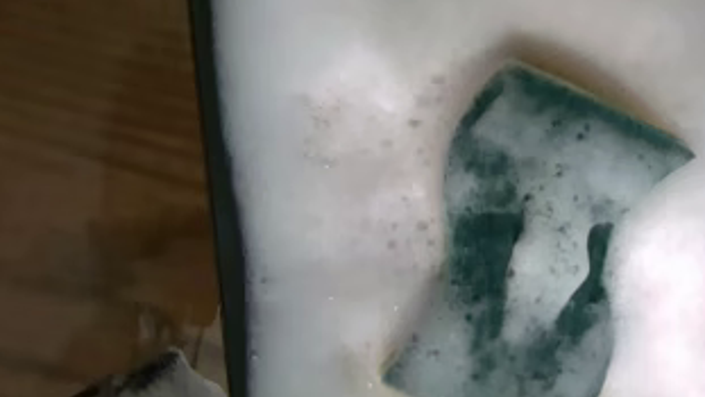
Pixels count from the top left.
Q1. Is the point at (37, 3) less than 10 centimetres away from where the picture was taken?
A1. no

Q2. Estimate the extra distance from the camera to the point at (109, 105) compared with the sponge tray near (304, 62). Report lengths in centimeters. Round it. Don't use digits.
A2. four centimetres

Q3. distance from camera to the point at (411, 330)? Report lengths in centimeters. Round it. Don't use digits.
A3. twenty-five centimetres

